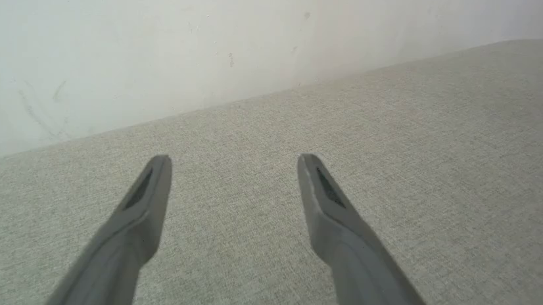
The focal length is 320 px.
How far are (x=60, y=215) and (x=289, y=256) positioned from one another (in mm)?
145

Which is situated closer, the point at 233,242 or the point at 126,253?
the point at 126,253

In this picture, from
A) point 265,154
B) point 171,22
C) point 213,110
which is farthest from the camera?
point 171,22

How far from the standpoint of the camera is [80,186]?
22.2 centimetres

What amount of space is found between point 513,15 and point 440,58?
1.599 ft

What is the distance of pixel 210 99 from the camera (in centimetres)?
47.8

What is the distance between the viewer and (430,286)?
0.155m

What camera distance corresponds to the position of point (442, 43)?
0.657m

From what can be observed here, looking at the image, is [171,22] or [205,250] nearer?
[205,250]

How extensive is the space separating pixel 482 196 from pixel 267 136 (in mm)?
145

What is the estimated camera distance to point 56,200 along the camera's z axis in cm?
21.1

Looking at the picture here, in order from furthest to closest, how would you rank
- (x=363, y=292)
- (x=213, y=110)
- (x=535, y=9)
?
(x=535, y=9)
(x=213, y=110)
(x=363, y=292)

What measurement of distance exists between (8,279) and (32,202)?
6.5 centimetres

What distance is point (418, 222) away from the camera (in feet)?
0.606

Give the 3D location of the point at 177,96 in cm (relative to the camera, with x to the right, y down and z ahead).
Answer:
(-13.5, -7.9, 45.0)

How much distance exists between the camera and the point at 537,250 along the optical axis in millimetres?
170

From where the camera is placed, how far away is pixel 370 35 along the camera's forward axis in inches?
21.86

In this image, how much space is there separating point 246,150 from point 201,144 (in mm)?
40

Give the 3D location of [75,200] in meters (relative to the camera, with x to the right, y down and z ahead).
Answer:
(-0.130, 0.033, 0.209)

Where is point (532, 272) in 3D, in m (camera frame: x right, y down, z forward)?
(0.121, 0.055, 0.161)

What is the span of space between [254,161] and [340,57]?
1.253ft

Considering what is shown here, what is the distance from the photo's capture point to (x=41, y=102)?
36.9cm

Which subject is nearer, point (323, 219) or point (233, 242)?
point (323, 219)
